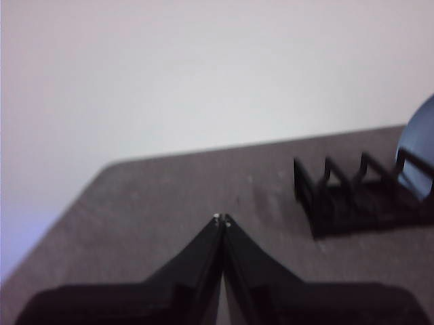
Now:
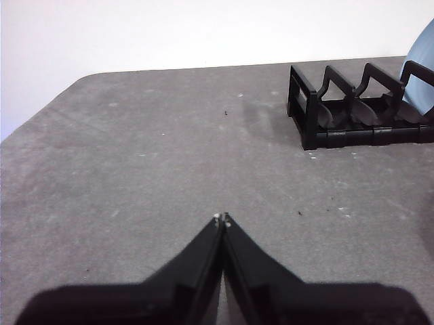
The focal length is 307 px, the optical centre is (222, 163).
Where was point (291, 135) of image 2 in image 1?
[300, 224]
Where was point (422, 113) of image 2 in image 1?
[423, 196]
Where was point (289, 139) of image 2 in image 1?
[298, 227]
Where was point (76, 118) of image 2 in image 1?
[102, 213]
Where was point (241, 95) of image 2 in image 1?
[250, 178]
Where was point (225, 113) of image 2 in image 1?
[237, 200]
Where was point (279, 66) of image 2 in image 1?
[284, 144]
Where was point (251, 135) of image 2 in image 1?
[263, 224]
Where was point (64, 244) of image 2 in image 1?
out of view
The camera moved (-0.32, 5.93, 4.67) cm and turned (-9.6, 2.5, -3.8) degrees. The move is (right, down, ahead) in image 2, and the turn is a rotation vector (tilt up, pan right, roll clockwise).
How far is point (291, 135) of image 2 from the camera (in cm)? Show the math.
Match in image 1: (300, 224)
Lens distortion: small
With the camera's turn undone = (300, 224) rotated by (9.6, -2.5, 3.8) degrees = (282, 176)
Disparity in y = 176 - 135 = 41 px
Pixels from centre = 176 - 163 = 13 px
Depth = (focal length * move down - pixels from centre * move ahead) / disparity = (307 * 5.93 - 13 * 4.67) / 41 = (1820.51 - 60.71) / 41 = 1759.8 / 41 = 42.9 cm
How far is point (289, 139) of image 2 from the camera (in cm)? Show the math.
Match in image 1: (298, 227)
Lens distortion: small
With the camera's turn undone = (298, 227) rotated by (9.6, -2.5, 3.8) degrees = (280, 179)
Disparity in y = 179 - 139 = 40 px
Pixels from centre = 179 - 163 = 16 px
Depth = (focal length * move down - pixels from centre * move ahead) / disparity = (307 * 5.93 - 16 * 4.67) / 40 = (1820.51 - 74.72) / 40 = 1745.79 / 40 = 43.6 cm
